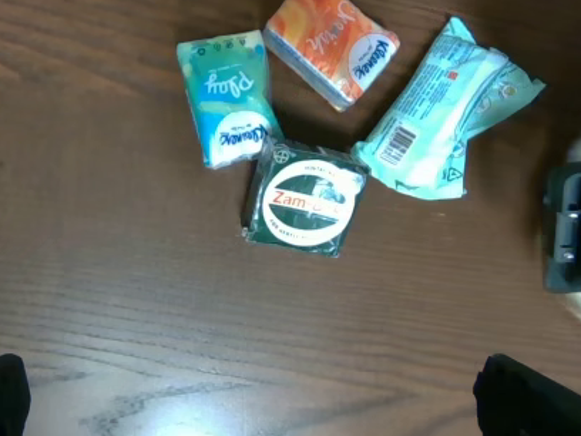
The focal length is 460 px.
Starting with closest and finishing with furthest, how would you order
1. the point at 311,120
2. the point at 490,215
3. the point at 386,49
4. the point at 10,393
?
the point at 10,393
the point at 386,49
the point at 311,120
the point at 490,215

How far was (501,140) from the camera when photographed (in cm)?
34.8

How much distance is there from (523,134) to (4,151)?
0.357 meters

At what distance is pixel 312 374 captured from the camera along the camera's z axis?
318mm

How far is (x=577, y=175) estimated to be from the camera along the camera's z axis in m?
0.221

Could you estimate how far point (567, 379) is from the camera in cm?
36.0

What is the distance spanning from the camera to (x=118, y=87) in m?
0.290

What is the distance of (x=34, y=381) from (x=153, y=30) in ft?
0.781

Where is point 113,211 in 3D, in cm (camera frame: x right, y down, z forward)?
(-11.5, -0.4, 28.9)

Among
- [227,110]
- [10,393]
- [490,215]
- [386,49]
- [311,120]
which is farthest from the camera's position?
[490,215]

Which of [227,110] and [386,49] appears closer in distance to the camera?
[227,110]

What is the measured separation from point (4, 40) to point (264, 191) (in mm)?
190

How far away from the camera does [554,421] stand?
0.072 m

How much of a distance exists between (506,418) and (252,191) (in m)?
0.217

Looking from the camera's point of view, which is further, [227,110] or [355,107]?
[355,107]

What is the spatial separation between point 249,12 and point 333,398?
0.269 metres

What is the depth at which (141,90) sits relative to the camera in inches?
11.54

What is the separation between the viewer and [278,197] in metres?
0.273

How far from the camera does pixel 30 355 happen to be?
0.278m

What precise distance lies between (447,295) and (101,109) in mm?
269

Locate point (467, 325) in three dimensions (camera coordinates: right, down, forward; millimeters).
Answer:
(126, 77, 343)

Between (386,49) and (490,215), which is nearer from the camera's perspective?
(386,49)

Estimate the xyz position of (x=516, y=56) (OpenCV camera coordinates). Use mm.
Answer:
(163, -118, 351)
